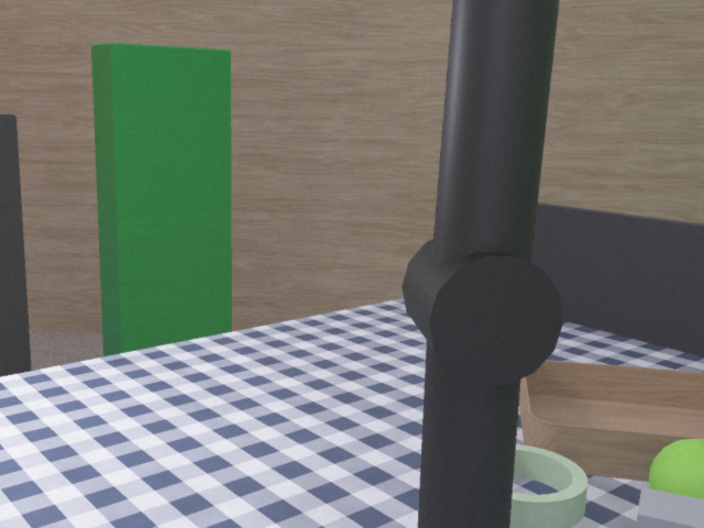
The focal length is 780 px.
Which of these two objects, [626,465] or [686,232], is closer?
[626,465]

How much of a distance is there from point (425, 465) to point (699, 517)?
20.5 cm

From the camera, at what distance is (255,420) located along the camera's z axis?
2.458 ft

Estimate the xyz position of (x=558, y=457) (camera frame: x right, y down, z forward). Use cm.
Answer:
(16.6, 15.5, 64.2)

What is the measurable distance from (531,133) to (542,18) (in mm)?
55

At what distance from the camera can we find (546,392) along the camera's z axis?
833mm

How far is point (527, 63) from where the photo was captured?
1.265ft

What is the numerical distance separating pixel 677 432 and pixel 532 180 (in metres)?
0.454

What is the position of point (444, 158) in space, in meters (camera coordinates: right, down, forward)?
(0.048, -0.055, 0.411)

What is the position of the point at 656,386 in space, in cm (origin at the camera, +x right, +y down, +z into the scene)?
(30.7, 12.4, 81.4)

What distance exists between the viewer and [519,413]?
793 millimetres

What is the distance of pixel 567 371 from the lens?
0.825 m

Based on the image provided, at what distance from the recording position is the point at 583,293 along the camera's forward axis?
1107 millimetres

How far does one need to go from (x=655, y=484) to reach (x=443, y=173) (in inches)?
12.49

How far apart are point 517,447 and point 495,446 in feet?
0.802

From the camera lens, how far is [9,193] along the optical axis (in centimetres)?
153.3

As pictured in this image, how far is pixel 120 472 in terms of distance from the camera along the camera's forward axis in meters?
0.635

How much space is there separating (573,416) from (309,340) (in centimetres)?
35.6

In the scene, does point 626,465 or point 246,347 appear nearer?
point 626,465

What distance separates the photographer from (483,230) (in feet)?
1.315
